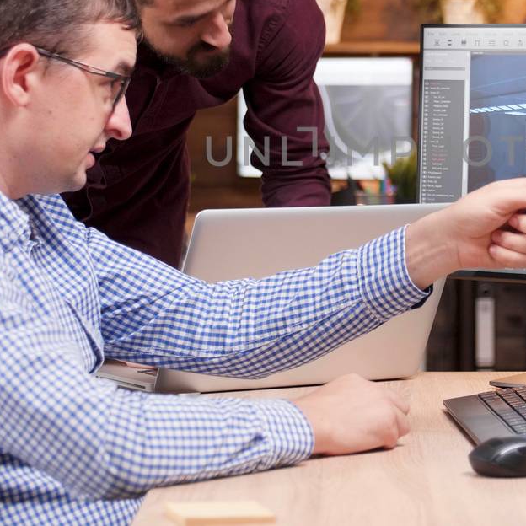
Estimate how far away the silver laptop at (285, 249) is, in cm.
160.4
